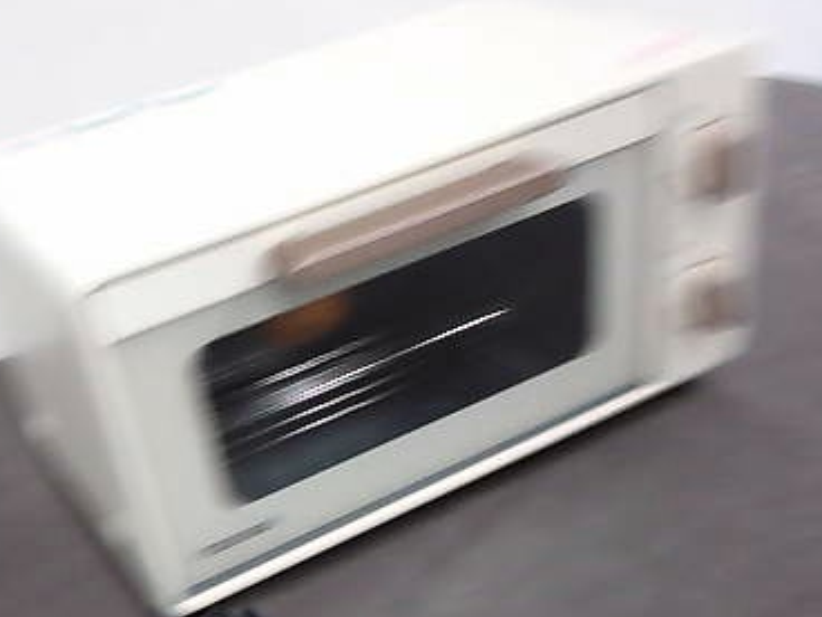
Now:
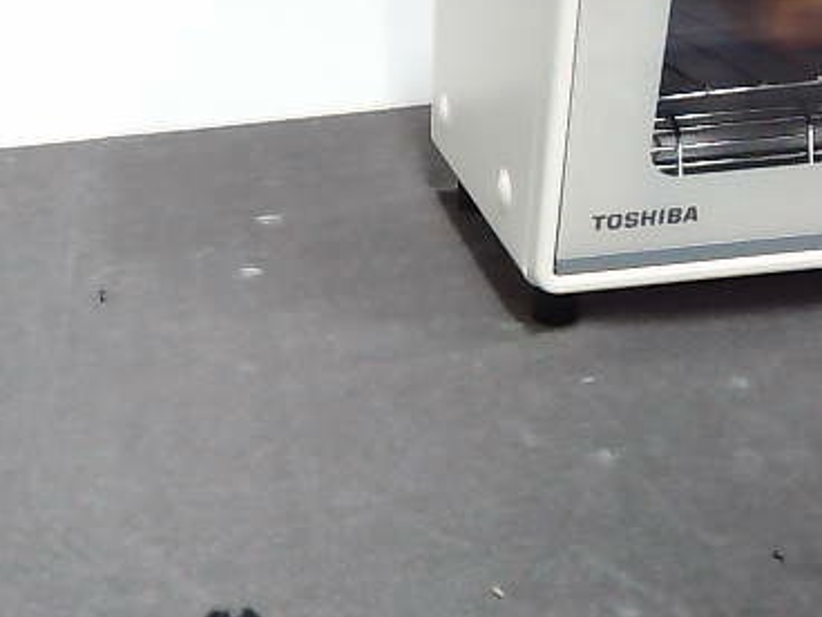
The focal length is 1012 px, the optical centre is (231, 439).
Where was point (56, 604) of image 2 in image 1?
out of view
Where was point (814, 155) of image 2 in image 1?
[342, 457]
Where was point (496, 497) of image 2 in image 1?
out of view
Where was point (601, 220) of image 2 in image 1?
[207, 550]
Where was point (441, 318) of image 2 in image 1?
out of view
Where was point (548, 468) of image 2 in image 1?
out of view
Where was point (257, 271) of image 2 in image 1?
out of view
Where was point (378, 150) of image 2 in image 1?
out of view
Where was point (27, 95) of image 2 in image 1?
out of view
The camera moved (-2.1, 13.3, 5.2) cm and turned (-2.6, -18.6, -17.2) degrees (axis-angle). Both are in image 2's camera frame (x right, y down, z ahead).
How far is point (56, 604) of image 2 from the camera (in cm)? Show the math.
Match in image 1: out of view, so can't triangulate
Depth ≈ 31.9 cm
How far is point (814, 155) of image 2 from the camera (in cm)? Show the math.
Match in image 1: (342, 457)
Lens distortion: small
Without the rotation = (342, 457) rotated by (2.6, 18.6, 17.2) degrees = (690, 498)
Parallax in y = 498 - 155 = 343 px
Pixels from centre = 498 - 439 = 59 px
Depth = (focal length · move down - pixels from centre · move ahead) / parallax = (1012 · 13.3 - 59 · 5.2) / 343 = (13459.6 - 306.8) / 343 = 13152.8 / 343 = 38.3 cm
